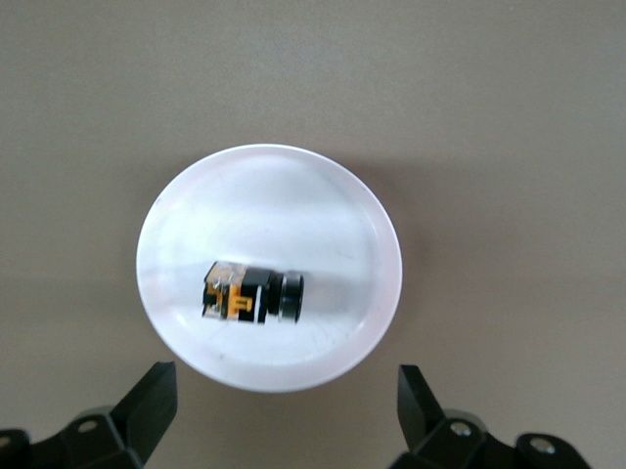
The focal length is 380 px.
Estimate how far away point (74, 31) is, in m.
0.237
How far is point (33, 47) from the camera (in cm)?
23.9
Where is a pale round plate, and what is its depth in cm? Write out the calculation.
Location: (279, 207)
Endpoints: (137, 268), (401, 268)
Size in the image = 401 - 137 = 264 px
True size ≈ 18.3 cm
Distance = focal length * true size / size in the image = 380 * 18.3 / 264 = 26.3 cm
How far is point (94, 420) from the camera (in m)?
0.112
